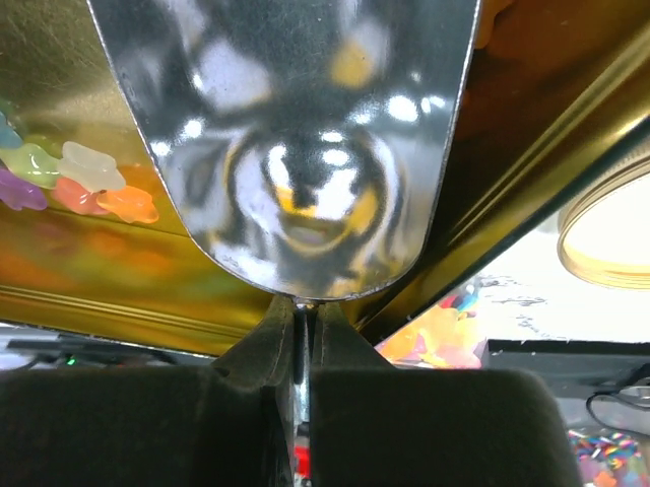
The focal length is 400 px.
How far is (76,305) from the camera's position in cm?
15.1

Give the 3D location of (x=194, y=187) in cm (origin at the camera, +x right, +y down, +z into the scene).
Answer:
(-3.0, -1.3, 9.0)

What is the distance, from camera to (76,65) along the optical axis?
10.3 cm

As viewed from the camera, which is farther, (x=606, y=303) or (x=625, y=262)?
(x=606, y=303)

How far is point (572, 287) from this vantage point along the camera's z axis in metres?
0.187

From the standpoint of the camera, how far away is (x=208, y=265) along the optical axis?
164 millimetres

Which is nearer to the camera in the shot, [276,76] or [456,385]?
[456,385]

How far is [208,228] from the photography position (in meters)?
0.095

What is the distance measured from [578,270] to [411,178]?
11.6cm

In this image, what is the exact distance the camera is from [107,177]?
0.138 m

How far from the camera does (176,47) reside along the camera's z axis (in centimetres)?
7.2

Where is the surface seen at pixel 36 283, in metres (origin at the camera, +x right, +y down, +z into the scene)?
(-0.113, 0.015, 0.152)

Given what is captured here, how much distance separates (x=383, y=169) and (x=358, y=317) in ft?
0.176

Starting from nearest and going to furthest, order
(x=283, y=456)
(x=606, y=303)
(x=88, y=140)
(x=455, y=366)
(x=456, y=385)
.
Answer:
(x=456, y=385) → (x=283, y=456) → (x=88, y=140) → (x=455, y=366) → (x=606, y=303)

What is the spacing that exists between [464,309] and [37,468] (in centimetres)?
15.9

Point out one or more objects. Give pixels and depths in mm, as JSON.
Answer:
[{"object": "shiny metal scoop", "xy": [306, 152], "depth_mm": 83}]

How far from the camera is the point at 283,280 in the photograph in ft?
0.331
